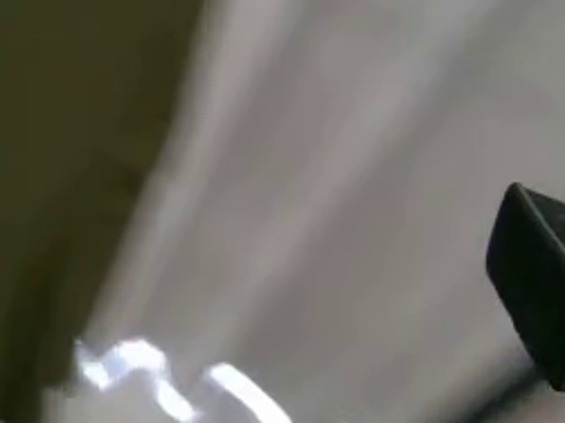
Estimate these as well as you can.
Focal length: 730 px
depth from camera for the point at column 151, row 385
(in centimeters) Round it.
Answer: about 134 cm
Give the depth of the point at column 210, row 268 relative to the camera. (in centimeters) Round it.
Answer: about 118 cm
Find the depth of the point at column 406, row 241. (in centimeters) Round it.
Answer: about 108 cm
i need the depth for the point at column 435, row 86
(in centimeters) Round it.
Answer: about 92 cm
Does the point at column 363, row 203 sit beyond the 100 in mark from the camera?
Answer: no
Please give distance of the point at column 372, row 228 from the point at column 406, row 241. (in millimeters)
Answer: about 51 mm
